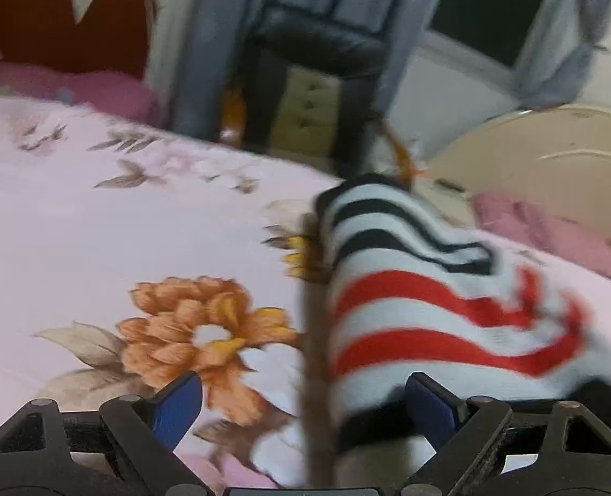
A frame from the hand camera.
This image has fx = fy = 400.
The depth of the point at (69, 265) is 0.2 metres.
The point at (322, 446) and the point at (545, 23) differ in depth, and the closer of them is the point at (322, 446).
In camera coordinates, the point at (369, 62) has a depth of 1.2 metres.
